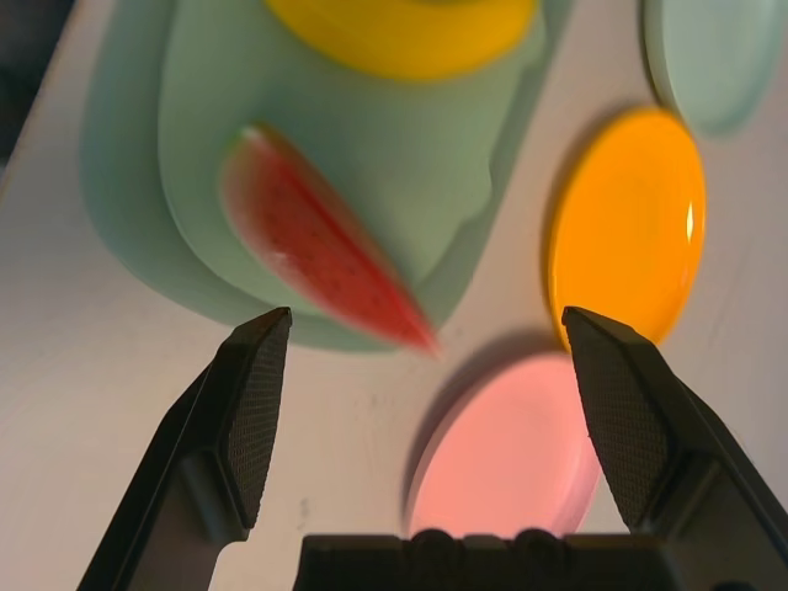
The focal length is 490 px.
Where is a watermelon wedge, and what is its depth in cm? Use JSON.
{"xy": [291, 221], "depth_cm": 23.3}
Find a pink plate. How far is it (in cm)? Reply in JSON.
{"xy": [507, 467], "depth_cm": 34.1}
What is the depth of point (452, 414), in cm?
30.9
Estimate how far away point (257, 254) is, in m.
0.23
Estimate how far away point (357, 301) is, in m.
0.26
